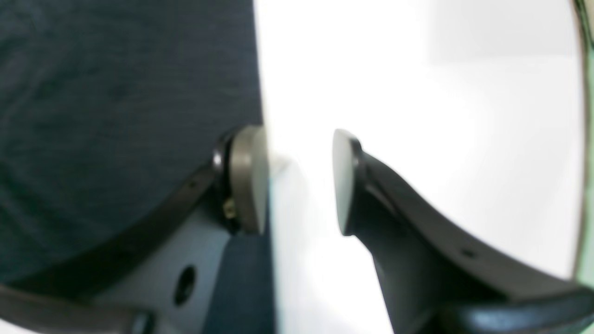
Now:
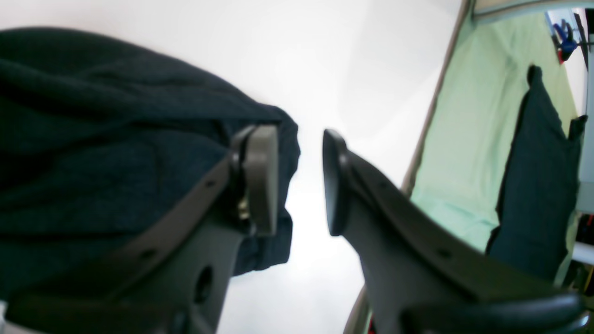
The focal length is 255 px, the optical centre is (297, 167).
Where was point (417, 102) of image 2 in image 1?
[551, 218]
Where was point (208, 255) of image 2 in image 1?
on the gripper
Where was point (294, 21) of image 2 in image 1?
[287, 206]
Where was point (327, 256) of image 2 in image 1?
out of view
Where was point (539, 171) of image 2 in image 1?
out of view
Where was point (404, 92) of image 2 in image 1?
[518, 215]
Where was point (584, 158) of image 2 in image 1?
out of view
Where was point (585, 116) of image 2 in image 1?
out of view
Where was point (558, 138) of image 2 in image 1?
out of view
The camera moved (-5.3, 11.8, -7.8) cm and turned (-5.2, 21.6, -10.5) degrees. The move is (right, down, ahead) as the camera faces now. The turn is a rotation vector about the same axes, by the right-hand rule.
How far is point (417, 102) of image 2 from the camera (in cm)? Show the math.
Match in image 1: (551, 218)
Lens distortion: small
With the camera's turn undone = (551, 218) rotated by (5.2, -21.6, 10.5) degrees = (397, 213)
Parallax in y = 213 - 102 = 111 px
Pixels from centre = 213 - 167 = 46 px
Depth = (focal length * move down - pixels from centre * move ahead) / parallax = (255 * 11.8 - 46 * (-7.8)) / 111 = (3009 - (-358.8)) / 111 = 3367.8 / 111 = 30.3 cm
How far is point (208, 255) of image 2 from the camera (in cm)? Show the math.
Match in image 1: it moves with the camera, so can't triangulate
Depth by eye: about 7.3 cm
